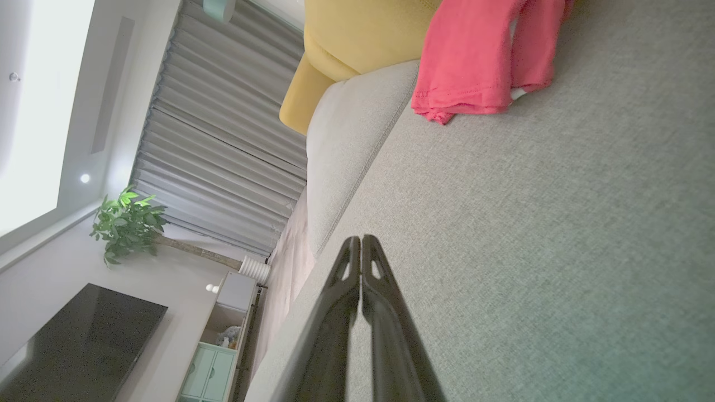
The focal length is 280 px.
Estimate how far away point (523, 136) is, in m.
0.177
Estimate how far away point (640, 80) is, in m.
0.129
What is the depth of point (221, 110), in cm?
328.7
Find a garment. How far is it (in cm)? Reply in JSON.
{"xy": [481, 56], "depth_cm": 19.1}
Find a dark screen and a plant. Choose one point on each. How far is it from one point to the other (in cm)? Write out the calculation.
Dark screen: pixel (79, 341), depth ~ 195.7 cm
Plant: pixel (129, 224), depth ~ 276.6 cm
Offset in the image plane ~ 91.1 cm
Depth offset = 276.6 - 195.7 = 80.9 cm
Straight-line distance = sqrt(offset in the image plane**2 + depth offset**2) = sqrt(91.1**2 + 80.9**2) = 121.8 cm
